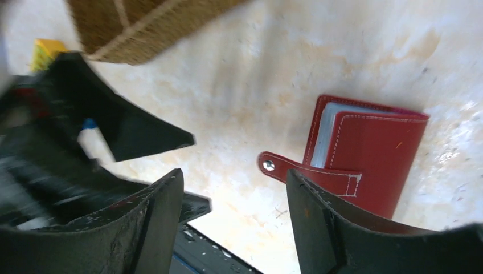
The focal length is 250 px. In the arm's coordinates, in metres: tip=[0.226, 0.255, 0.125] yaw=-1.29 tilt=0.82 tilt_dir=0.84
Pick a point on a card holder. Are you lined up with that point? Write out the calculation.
Card holder: pixel (376, 135)
Where the gripper would land, going straight down: (271, 152)
Gap right in the picture: about 0.073 m
Gap up in the picture: about 0.018 m
Picture right, in the arm's axes = (cos(yaw), sin(yaw)) = (cos(-1.29), sin(-1.29)) = (0.277, -0.961)
Picture up, in the arm's axes = (-sin(yaw), cos(yaw)) = (0.961, 0.277)
Move = gap right * picture right + gap up * picture up = 0.073 * (0.277, -0.961) + 0.018 * (0.961, 0.277) = (0.038, -0.065) m
New position = tip + move = (0.226, 0.255) + (0.038, -0.065) = (0.264, 0.190) m
Length of the move = sqrt(0.038^2 + (-0.065)^2) = 0.075 m
Lined up (within 0.02 m)? 0.075 >= 0.02, so no
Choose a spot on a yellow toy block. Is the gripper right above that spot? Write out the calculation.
Yellow toy block: pixel (49, 47)
Where the gripper would land, going straight down: (271, 152)
Gap right in the picture: about -0.375 m
Gap up in the picture: about 0.110 m
Picture right, in the arm's axes = (cos(yaw), sin(yaw)) = (cos(-1.29), sin(-1.29)) = (0.277, -0.961)
Picture up, in the arm's axes = (-sin(yaw), cos(yaw)) = (0.961, 0.277)
Move = gap right * picture right + gap up * picture up = -0.375 * (0.277, -0.961) + 0.110 * (0.961, 0.277) = (0.002, 0.391) m
New position = tip + move = (0.226, 0.255) + (0.002, 0.391) = (0.228, 0.646) m
Length of the move = sqrt(0.002^2 + 0.391^2) = 0.391 m
Lined up (within 0.02 m)? 0.391 >= 0.02, so no
